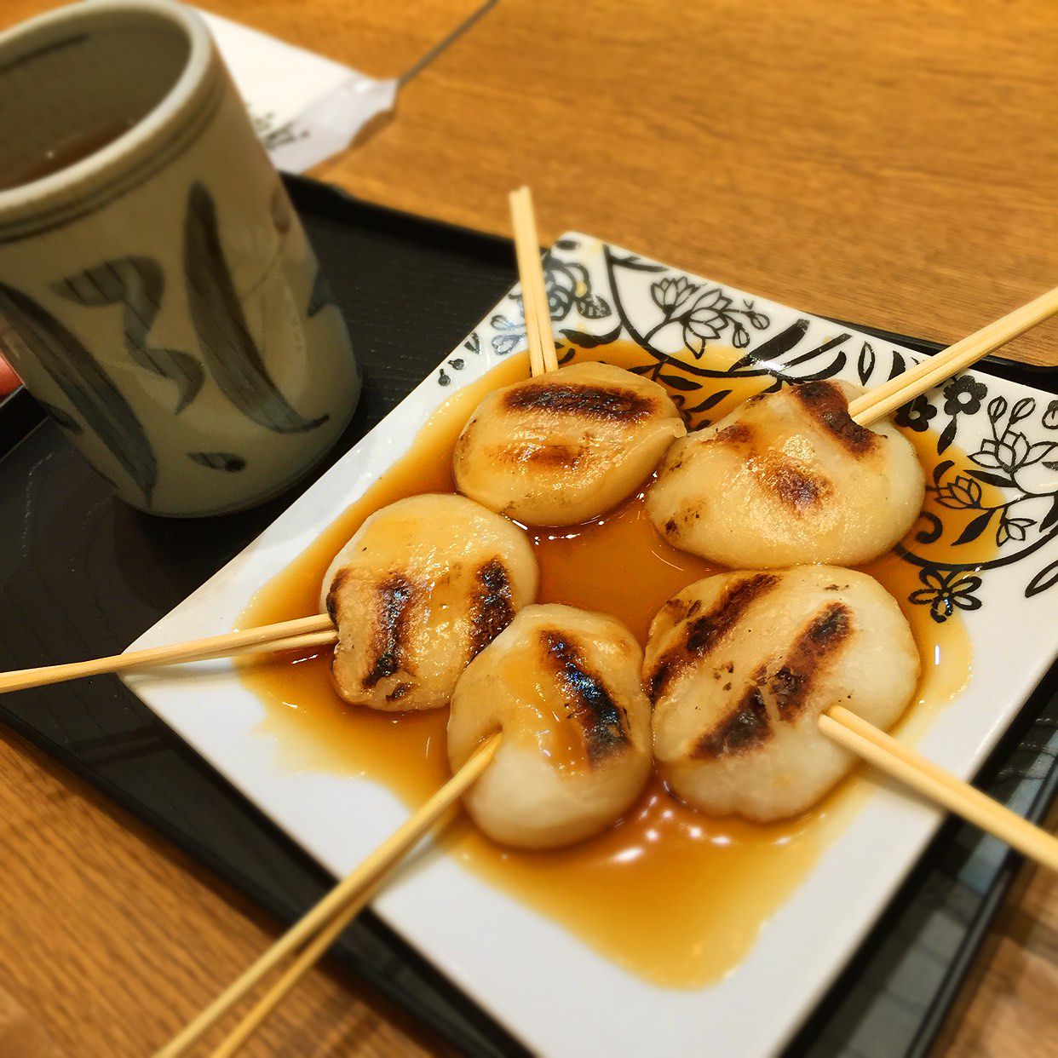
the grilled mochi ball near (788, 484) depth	0.187 m.
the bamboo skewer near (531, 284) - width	0.004 m.
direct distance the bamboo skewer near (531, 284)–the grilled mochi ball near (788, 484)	0.068 m.
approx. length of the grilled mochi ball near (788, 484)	0.043 m.
